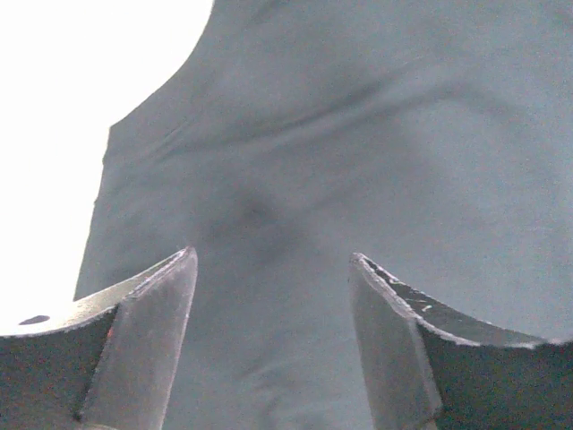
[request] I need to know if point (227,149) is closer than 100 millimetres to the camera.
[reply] No.
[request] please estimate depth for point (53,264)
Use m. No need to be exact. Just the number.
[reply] 0.24
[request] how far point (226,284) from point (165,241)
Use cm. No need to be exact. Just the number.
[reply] 6
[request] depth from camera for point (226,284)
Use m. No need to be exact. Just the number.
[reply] 0.28
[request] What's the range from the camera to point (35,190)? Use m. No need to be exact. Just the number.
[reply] 0.23
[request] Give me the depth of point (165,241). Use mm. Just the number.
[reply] 256
